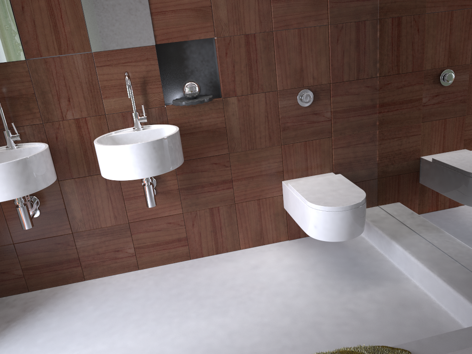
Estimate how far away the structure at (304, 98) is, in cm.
233.1
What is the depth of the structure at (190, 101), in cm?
223.0
